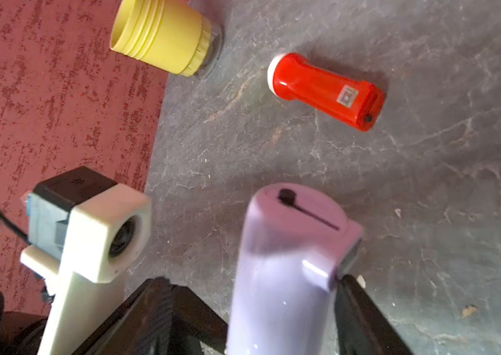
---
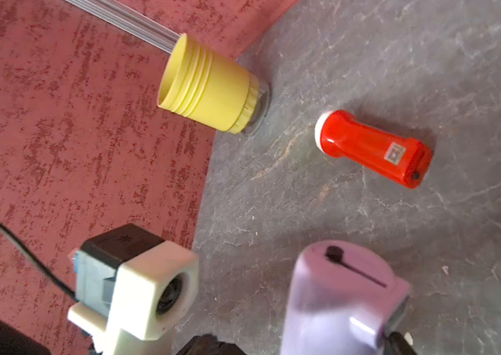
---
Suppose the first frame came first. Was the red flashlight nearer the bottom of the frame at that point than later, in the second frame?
no
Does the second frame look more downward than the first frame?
no
